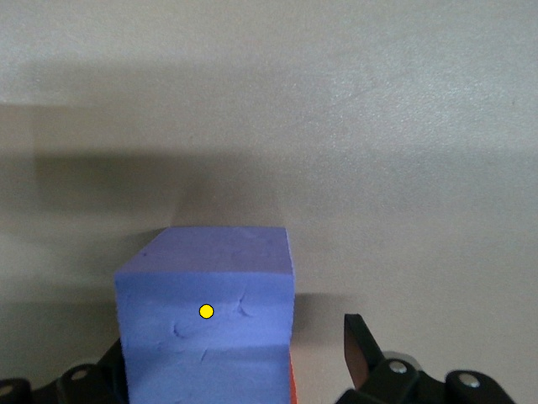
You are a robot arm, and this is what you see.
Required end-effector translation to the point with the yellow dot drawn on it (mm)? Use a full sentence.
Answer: Reaching the point with the yellow dot drawn on it means the fingers travel 11 millimeters to the left, 32 millimeters up and 56 millimeters back.
